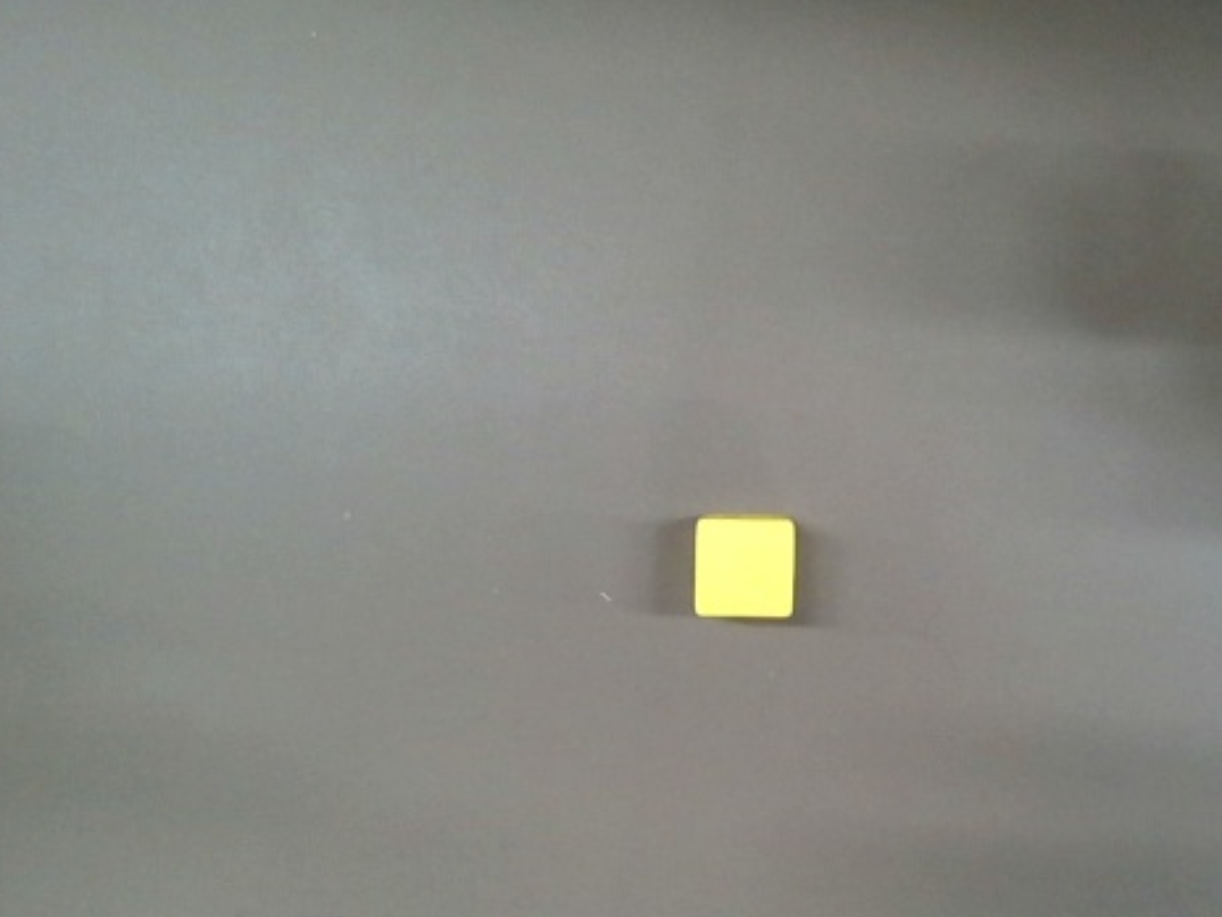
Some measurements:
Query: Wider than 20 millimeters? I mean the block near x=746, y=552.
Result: yes
